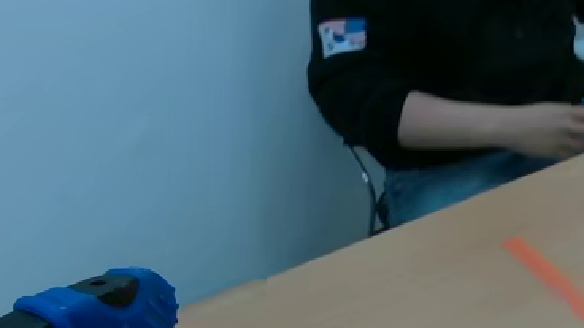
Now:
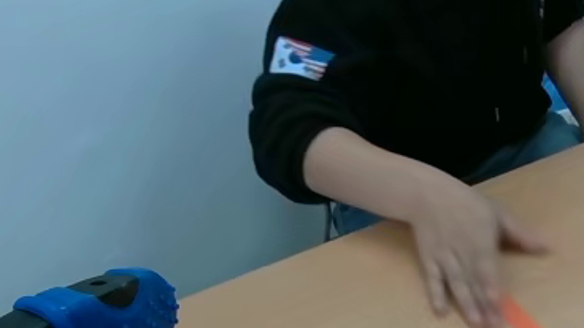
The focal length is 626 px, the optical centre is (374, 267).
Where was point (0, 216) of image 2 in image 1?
[55, 210]
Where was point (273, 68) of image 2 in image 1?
[325, 53]
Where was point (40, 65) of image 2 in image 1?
[93, 60]
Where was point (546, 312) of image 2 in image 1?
out of view
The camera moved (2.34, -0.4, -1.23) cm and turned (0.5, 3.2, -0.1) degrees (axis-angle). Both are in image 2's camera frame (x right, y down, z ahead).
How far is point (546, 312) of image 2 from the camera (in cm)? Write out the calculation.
Same point in image 1: out of view, so can't triangulate
Depth by eye ≈ 54.8 cm
